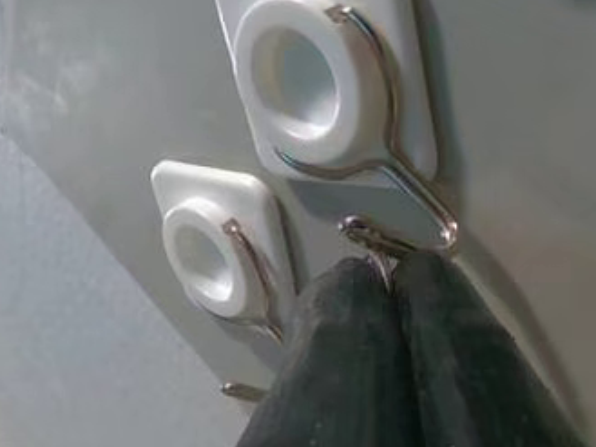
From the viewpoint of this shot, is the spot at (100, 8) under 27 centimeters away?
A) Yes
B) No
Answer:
A) Yes
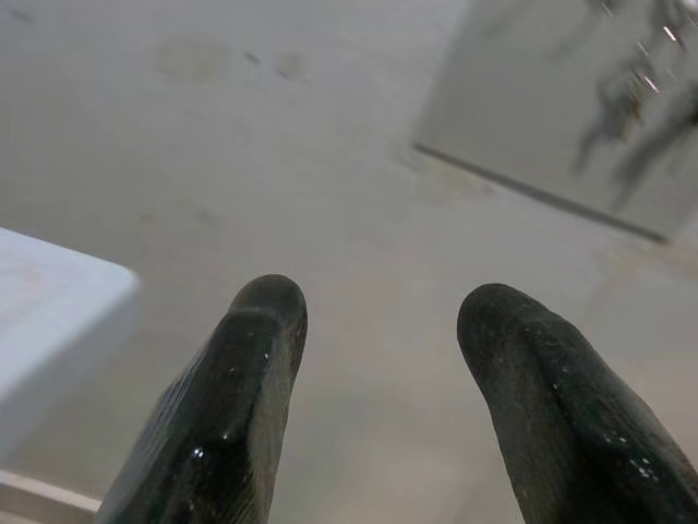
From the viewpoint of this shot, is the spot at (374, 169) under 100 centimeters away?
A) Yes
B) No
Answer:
A) Yes
